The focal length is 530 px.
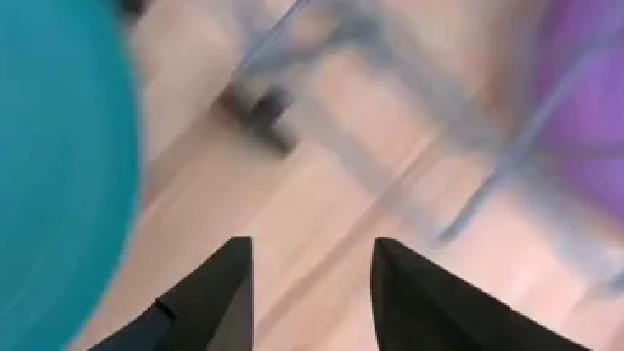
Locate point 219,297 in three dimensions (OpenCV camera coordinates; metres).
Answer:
(-0.013, 0.018, 0.076)

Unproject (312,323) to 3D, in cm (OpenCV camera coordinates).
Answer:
(-0.1, 8.3, 30.3)

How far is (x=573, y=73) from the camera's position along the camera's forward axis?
0.337m

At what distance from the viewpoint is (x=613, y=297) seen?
0.415m

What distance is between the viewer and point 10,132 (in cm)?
22.6

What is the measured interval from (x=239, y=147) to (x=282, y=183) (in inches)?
1.24

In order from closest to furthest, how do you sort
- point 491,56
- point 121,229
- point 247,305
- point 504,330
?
point 504,330 → point 247,305 → point 121,229 → point 491,56

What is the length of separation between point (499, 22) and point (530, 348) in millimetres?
321

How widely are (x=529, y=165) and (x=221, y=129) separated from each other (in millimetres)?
204

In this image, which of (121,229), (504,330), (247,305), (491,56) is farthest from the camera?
(491,56)

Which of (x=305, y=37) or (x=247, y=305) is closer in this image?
(x=247, y=305)

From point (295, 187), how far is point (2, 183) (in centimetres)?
14.7

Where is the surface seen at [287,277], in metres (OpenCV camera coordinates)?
(-0.014, 0.056, 0.294)

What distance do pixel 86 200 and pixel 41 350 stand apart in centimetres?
7.2

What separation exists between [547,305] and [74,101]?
332 mm

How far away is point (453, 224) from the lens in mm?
343

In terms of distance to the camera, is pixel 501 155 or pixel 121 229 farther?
pixel 501 155

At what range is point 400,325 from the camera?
87 millimetres

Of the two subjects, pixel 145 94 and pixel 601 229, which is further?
pixel 601 229

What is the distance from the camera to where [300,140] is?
29.4cm

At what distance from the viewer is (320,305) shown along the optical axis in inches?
11.98

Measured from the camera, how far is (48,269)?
236 mm

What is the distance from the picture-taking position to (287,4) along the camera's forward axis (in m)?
0.285
